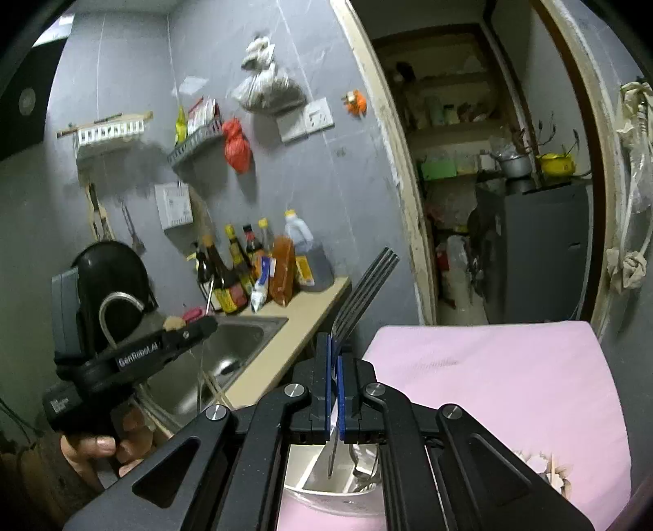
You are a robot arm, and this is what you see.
> Can you tell how far point (303, 427) is from the camera?
A: 7 cm B: 4 cm
A
> Please compute the straight-line distance between the pink-covered table at (511, 387) and the steel fork at (363, 286).
A: 70 cm B: 143 cm C: 34 cm D: 17 cm
C
> From this vantage point, how far off is point (181, 411)?
A: 29 cm B: 117 cm C: 58 cm D: 14 cm
C
> From the camera, how far is the pink-covered table at (511, 387)?
A: 58 cm B: 27 cm
B
> I want to know how far the steel fork at (363, 286) is from the camera.
A: 10 cm B: 7 cm
A
> For this image, determine the depth of point (465, 320).
A: 213 cm B: 303 cm C: 150 cm D: 432 cm
C
> Is point (303, 141) at a shallower depth than point (337, 77)?
A: Yes B: No
B
